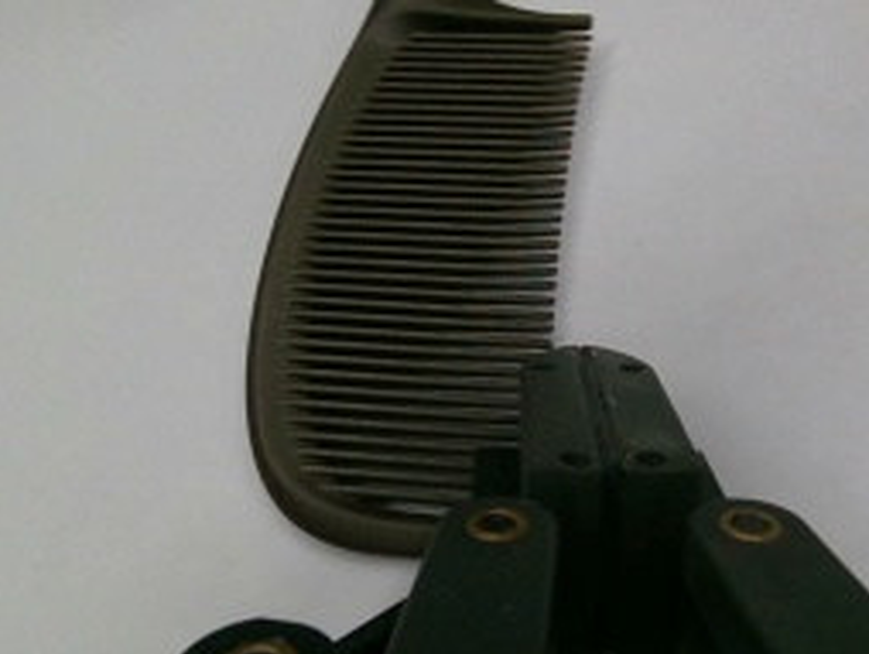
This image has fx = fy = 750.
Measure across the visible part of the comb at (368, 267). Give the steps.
True size ≈ 5.1 cm
Edge pixels: (268, 253), (553, 294)
Apparent size = √((553 − 268)² + (294 − 253)²) = 288 px
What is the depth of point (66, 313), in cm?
14.0
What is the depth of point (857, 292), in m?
0.119
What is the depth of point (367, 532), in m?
0.103
